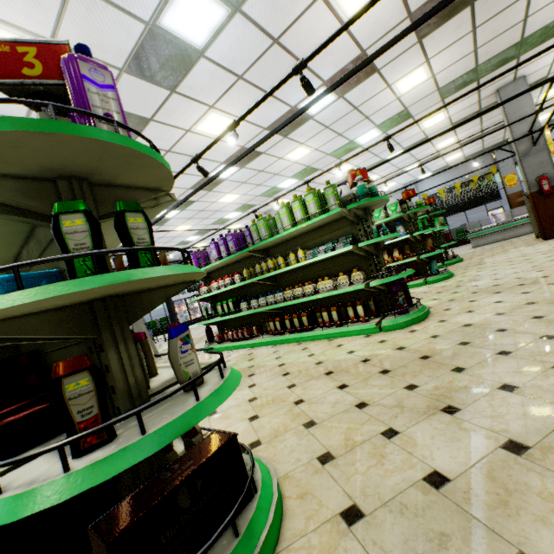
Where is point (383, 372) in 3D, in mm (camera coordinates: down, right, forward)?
(929, 1030, 2689)

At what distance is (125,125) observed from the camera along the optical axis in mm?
1263

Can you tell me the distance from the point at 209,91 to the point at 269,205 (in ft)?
28.9

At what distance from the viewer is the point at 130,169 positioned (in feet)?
4.50

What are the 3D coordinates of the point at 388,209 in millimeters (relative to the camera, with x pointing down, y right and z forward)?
(-1796, 2977, 7414)

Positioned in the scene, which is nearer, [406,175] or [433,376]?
[433,376]

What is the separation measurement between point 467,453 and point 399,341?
2069 mm

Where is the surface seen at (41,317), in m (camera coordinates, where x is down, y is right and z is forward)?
(0.16, -0.96, 1.12)

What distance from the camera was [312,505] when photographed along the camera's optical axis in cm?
140

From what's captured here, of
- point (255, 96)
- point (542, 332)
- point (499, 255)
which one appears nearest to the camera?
point (542, 332)

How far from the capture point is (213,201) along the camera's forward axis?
36.5 ft

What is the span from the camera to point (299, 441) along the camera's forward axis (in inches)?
77.5

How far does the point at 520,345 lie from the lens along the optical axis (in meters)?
2.41

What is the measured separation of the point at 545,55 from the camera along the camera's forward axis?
7.63 m

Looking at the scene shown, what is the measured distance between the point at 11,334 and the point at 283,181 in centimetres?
1104

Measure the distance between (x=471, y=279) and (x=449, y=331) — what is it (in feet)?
11.7

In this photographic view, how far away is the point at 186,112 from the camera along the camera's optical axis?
5.69 metres

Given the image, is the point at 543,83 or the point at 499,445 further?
the point at 543,83

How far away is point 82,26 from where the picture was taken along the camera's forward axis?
356cm

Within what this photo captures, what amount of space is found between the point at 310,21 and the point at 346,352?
5.18m

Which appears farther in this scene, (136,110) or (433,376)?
(136,110)

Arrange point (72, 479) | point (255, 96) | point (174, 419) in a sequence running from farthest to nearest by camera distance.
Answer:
point (255, 96)
point (174, 419)
point (72, 479)

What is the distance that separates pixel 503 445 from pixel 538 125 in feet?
36.2
